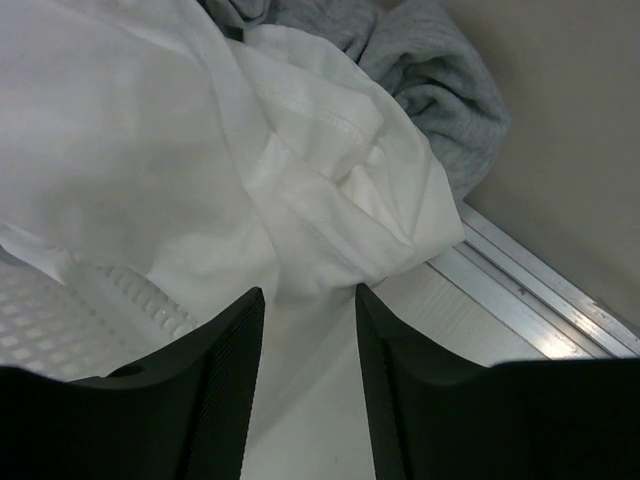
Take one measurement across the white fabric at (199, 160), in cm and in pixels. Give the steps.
True size: about 12.0 cm
Edges: (118, 263), (301, 32)
Apparent size = sqrt((301 - 118)^2 + (263 - 32)^2) = 295 px
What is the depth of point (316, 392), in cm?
26.9
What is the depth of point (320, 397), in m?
0.268
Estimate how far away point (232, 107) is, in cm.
13.5
